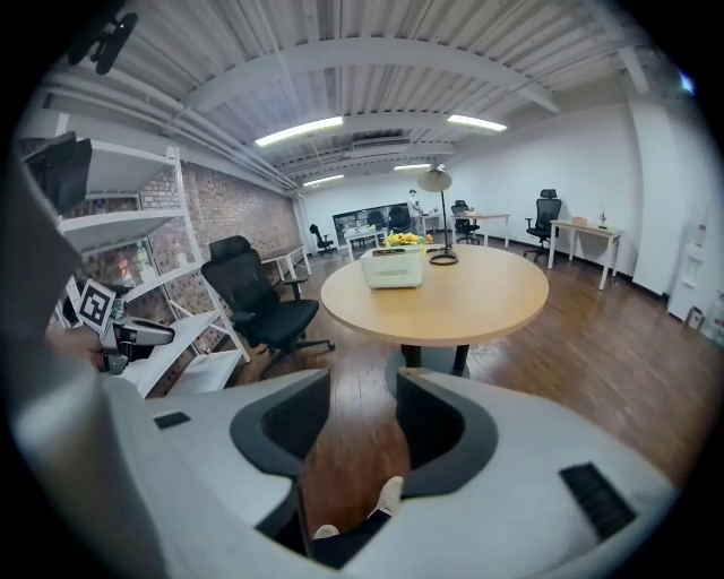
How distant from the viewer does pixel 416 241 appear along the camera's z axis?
2.095 ft

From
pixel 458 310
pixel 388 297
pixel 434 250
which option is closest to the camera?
pixel 458 310

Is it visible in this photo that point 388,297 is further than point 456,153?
No

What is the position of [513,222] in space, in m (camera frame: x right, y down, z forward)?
(3.485, -1.500, 3.115)

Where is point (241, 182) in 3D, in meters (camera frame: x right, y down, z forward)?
(-2.468, -2.088, 2.693)

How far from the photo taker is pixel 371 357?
1.285 m

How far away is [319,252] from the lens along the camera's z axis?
6199 mm

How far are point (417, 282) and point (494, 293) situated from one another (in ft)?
0.804

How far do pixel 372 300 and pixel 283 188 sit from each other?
241.08 inches

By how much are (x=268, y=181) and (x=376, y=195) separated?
3565 millimetres

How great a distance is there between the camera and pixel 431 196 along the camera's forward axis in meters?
5.792

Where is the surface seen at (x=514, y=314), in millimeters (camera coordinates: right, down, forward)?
(367, 71, 337)

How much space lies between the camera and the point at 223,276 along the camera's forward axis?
1.063m

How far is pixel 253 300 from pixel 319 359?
2.395 ft

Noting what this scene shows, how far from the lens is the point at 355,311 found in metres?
0.506

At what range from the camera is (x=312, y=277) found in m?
3.736

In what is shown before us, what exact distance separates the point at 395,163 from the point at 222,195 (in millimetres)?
5370

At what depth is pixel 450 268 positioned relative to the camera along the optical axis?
68.3 cm

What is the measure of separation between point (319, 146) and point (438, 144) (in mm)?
3426

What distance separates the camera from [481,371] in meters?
0.933

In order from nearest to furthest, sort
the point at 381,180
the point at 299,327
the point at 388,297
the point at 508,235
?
the point at 388,297
the point at 299,327
the point at 508,235
the point at 381,180

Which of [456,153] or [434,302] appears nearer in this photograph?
[434,302]

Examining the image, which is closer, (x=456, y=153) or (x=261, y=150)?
(x=261, y=150)
